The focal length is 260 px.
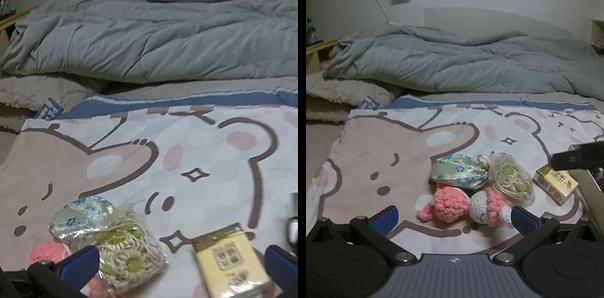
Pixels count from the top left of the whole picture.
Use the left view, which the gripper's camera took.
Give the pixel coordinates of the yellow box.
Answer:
(228, 265)

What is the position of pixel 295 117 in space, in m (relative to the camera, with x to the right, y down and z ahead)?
(0.238, -0.059, 0.371)

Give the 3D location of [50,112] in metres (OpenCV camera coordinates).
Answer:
(-0.243, -0.094, 0.592)

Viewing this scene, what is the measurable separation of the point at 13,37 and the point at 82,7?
0.250 m

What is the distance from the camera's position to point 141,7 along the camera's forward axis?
0.721m

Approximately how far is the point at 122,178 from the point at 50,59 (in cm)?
42.1

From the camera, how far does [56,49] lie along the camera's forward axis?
1.951 feet

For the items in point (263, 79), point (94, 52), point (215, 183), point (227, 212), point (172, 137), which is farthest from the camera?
point (94, 52)

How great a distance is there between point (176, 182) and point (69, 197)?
0.566 feet

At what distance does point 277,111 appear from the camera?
0.386 m

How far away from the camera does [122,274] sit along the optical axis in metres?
0.201

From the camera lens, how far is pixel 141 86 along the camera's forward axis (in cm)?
66.3

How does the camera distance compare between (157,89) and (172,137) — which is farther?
(157,89)

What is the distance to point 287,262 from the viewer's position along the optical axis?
88mm

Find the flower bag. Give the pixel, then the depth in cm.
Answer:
[127, 255], 21.4 cm

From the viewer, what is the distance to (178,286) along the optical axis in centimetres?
22.5

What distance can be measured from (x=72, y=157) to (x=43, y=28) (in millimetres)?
392

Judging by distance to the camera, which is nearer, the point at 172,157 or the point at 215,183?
the point at 215,183

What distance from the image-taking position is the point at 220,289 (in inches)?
7.48
